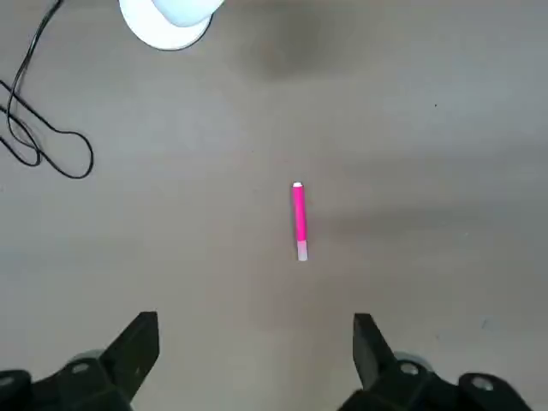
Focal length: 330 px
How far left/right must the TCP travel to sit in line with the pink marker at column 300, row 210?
Close to 4.2 cm to the right.
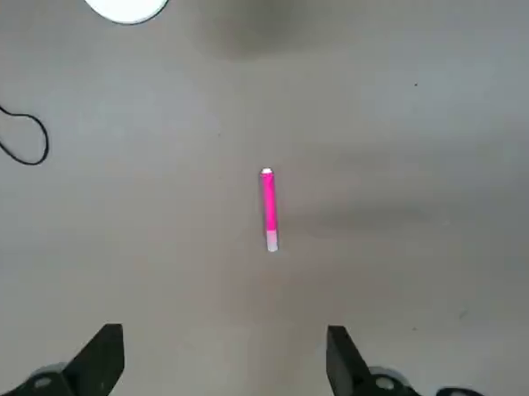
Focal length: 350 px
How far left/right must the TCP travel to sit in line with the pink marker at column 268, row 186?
Close to 3.7 cm to the right.
